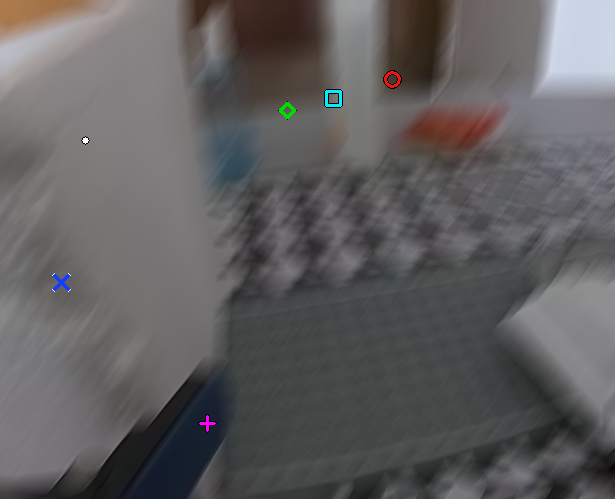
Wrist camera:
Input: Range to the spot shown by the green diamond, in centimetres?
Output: approximately 47.7 cm
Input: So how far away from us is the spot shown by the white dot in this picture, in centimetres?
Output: approximately 10.2 cm
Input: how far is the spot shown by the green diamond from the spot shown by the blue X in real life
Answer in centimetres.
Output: approximately 41.4 cm
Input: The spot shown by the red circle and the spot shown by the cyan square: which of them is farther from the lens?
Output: the spot shown by the red circle
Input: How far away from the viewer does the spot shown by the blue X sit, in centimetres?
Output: approximately 9.3 cm
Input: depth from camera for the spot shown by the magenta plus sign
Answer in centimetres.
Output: approximately 10.4 cm
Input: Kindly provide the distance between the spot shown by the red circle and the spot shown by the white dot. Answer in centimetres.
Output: approximately 299.4 cm
